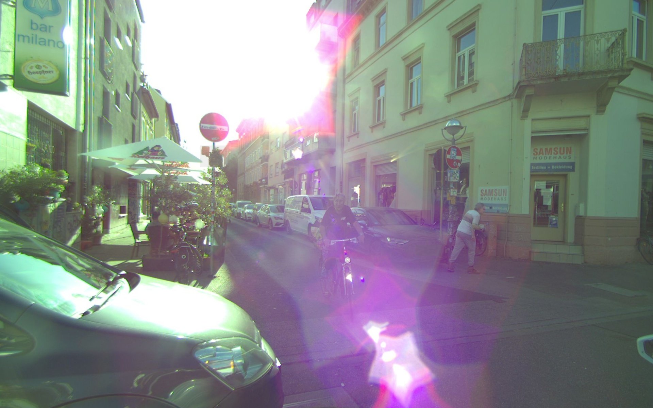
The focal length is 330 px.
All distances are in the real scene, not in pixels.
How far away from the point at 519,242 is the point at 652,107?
18.3ft

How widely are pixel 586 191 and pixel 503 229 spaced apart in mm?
2254

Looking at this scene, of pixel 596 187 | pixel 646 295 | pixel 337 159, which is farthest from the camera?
pixel 337 159

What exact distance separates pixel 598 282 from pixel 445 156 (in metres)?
4.23

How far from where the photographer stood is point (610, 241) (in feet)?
30.1

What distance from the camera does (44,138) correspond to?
28.2ft

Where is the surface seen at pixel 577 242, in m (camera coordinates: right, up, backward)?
(6.88, -0.95, -9.28)

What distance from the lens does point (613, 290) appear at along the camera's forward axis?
662 centimetres

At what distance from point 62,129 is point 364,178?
1278 cm

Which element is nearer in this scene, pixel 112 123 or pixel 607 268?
pixel 607 268

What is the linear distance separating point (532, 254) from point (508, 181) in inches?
82.9

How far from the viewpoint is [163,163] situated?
10.9 meters

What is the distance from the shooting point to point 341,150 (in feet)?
68.6

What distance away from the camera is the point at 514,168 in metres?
9.80

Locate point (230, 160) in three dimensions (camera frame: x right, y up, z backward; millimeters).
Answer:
(-21635, 9656, -73692)

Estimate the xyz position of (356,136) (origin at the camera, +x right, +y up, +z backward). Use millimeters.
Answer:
(1573, 3833, -19120)

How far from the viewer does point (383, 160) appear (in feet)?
54.8

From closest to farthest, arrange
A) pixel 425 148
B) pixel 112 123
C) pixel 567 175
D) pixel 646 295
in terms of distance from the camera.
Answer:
pixel 646 295
pixel 567 175
pixel 425 148
pixel 112 123

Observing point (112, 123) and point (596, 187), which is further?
point (112, 123)

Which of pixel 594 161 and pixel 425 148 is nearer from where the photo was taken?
pixel 594 161

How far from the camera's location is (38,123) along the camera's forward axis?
8114mm

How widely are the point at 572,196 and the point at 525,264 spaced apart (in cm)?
308

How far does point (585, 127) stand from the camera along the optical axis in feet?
30.2
